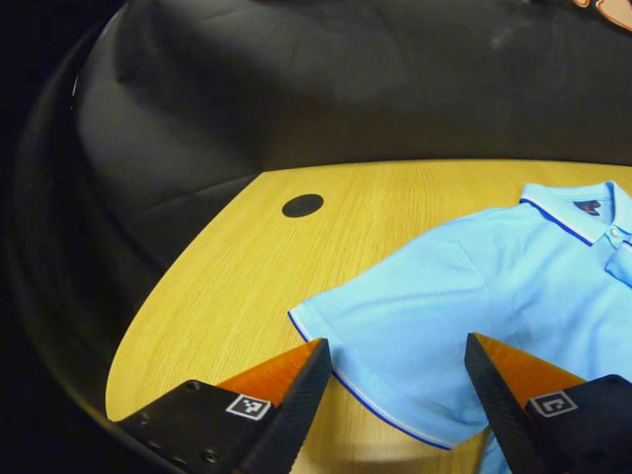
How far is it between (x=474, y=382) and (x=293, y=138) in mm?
408

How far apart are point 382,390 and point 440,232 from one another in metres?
0.158

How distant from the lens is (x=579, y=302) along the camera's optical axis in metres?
0.112

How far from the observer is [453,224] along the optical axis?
220 mm

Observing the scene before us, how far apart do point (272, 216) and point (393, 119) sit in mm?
218

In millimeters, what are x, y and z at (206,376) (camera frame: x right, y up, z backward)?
(-86, -108, -154)

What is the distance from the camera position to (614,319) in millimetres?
84

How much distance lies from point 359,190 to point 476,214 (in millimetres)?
145

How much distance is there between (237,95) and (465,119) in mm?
351

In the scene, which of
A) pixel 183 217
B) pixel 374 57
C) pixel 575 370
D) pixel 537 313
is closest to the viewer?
pixel 575 370

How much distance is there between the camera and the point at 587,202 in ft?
0.601

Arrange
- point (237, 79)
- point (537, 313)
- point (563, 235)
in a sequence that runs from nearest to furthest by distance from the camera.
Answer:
1. point (537, 313)
2. point (563, 235)
3. point (237, 79)

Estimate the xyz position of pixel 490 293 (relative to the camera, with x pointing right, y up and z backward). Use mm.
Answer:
(118, -47, -153)

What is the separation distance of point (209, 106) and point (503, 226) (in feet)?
1.557

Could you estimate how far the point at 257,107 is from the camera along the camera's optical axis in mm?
370

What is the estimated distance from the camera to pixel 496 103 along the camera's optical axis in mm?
253

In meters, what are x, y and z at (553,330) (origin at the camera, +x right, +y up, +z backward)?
(0.141, -0.072, -0.108)

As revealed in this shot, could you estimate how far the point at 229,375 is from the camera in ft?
0.500

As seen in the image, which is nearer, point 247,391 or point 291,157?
point 247,391

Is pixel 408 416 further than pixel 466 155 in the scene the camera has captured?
No

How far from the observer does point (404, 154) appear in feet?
1.180

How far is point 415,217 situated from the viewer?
0.244 m

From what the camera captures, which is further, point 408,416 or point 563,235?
point 563,235
